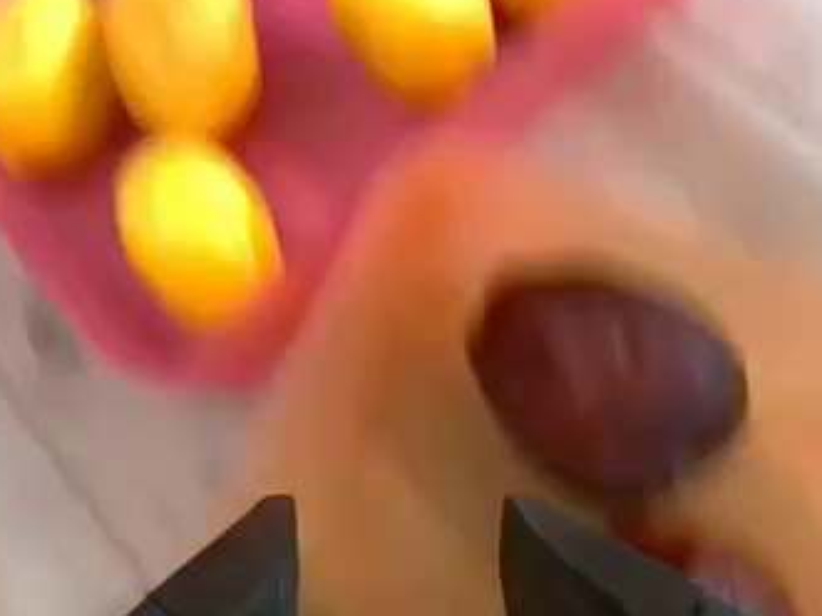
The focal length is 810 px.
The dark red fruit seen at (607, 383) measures 7 centimeters across.
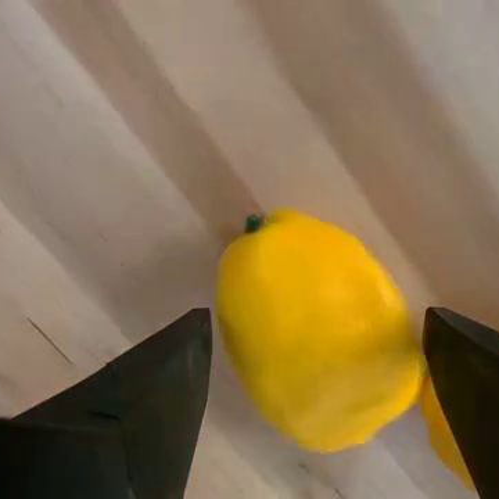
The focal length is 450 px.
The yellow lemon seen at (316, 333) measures 4 centimeters across.
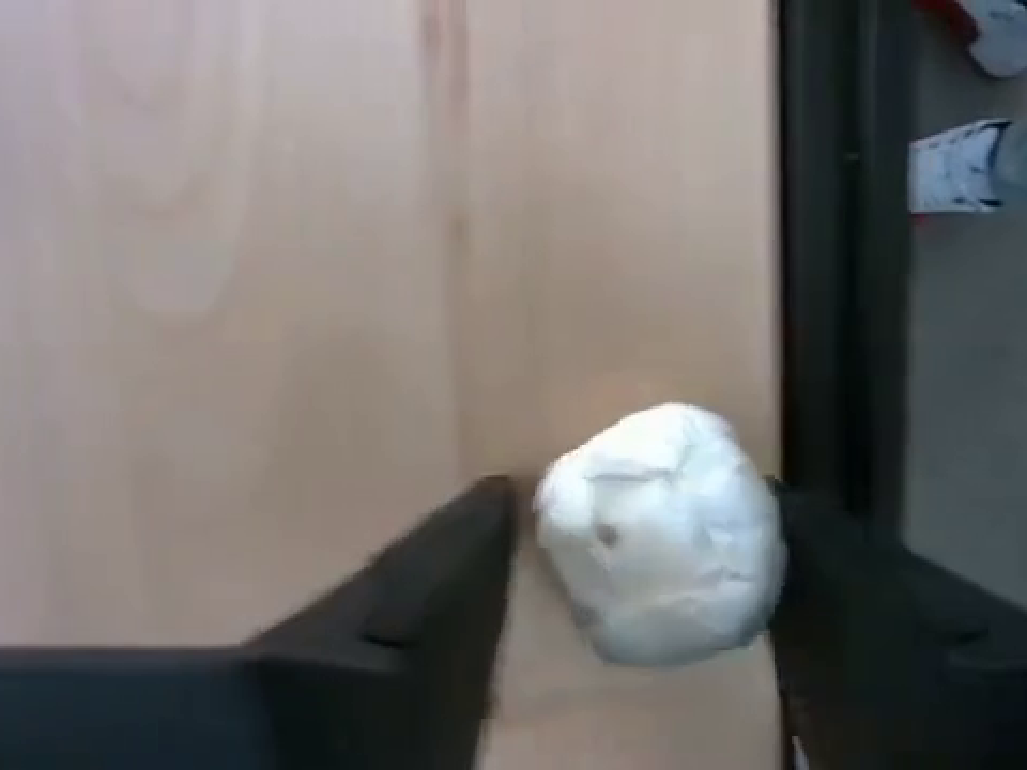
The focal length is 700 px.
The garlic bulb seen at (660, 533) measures 3 centimeters across.
